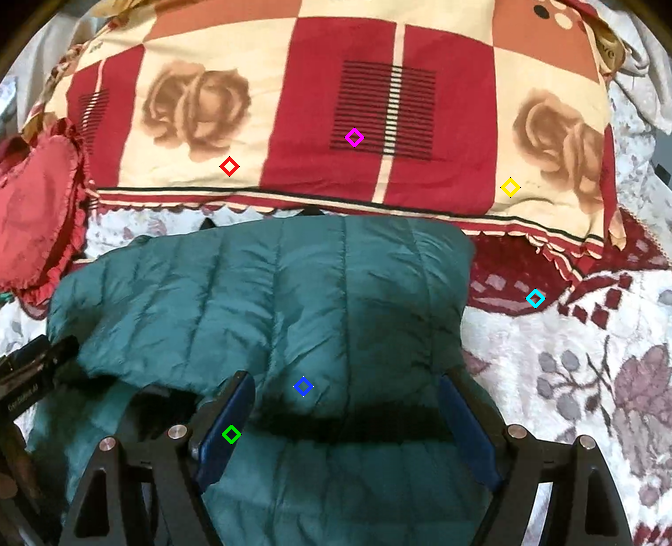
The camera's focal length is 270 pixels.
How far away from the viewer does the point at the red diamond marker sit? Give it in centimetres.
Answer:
approximately 30.6 cm
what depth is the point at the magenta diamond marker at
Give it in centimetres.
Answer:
approximately 28.9 cm
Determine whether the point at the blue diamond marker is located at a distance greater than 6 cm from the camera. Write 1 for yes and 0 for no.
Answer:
1
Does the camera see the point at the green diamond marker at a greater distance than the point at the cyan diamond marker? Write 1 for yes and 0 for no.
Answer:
0
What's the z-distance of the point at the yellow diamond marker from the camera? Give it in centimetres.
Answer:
approximately 27.4 cm
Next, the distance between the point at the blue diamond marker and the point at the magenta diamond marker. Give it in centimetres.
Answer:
approximately 26.8 cm
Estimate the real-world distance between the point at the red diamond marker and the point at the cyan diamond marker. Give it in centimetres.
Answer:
approximately 39.3 cm
